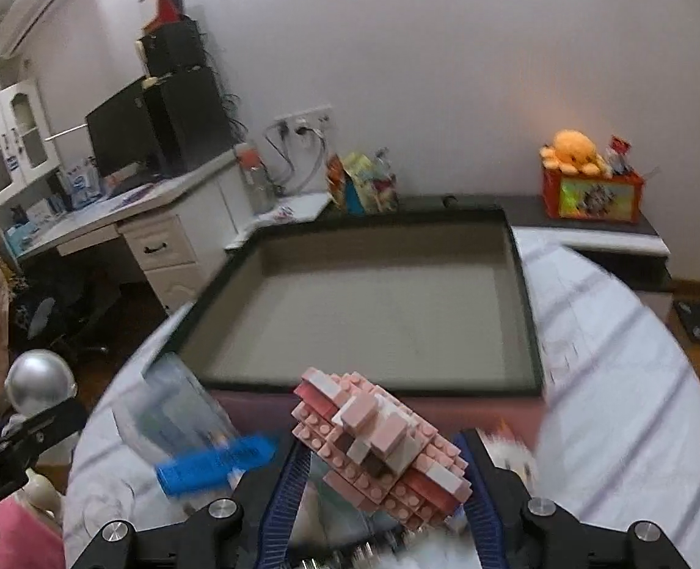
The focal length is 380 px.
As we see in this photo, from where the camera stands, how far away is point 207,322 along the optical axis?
0.332 m

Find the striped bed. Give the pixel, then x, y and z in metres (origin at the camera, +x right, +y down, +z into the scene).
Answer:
(630,414), at (0.186, 0.079, 0.188)

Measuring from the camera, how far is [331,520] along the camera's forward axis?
0.609ft

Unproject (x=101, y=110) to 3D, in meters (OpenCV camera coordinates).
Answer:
(-1.144, -0.851, 1.328)

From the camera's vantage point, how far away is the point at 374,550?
0.164 m

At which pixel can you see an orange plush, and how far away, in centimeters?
(576, 154), 92.6 centimeters

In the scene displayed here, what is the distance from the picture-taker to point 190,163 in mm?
1198

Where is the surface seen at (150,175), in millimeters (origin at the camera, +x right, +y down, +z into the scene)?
(-835, -485, 1384)

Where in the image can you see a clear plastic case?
(171,406)

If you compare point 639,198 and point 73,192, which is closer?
point 639,198

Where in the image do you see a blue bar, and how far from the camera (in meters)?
(214, 465), 0.182 meters

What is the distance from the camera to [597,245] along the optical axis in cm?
89.5

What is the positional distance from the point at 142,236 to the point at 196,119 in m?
0.455

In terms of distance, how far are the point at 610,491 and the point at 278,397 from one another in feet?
0.689

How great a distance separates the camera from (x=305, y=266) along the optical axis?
436mm

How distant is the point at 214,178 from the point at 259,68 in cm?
47.0

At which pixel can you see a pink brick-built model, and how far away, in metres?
(380, 451), 0.082 metres

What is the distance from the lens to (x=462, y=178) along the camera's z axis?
1.290m

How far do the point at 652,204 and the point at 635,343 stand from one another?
1.272m

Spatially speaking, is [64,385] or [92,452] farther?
[92,452]

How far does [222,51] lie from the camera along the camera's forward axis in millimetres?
1234

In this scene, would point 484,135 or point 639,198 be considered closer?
point 639,198
